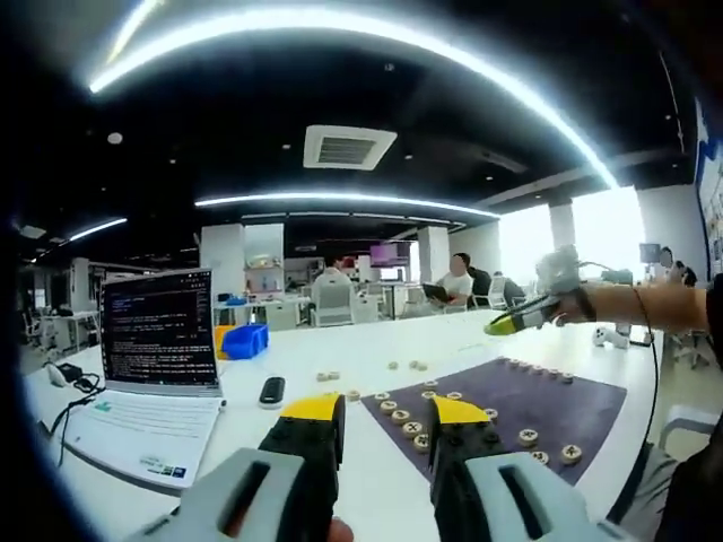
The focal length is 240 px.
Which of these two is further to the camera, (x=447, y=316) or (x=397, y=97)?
(x=397, y=97)

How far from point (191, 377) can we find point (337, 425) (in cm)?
42.3

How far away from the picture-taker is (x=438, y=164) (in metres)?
3.162

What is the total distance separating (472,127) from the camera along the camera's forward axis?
7.104ft

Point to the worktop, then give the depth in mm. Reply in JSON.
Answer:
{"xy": [379, 480], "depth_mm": 203}

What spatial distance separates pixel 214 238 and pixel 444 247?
19.381 ft

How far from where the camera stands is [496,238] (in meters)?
5.523

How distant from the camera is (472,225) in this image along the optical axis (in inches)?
242.57

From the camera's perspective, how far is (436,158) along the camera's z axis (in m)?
3.002

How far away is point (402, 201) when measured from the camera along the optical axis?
4.632m

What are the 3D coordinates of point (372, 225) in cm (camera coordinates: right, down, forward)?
(-16.4, -170.2, 602.5)

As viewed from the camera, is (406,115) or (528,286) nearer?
(406,115)

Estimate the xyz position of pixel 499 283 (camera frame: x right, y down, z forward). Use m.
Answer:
(2.092, -0.121, 3.748)

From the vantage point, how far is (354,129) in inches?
77.27

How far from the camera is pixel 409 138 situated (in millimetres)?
2466

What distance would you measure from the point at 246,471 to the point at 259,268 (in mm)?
4137

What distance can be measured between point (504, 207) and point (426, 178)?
7.968 feet

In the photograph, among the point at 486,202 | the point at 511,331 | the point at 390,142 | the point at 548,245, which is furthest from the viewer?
the point at 486,202
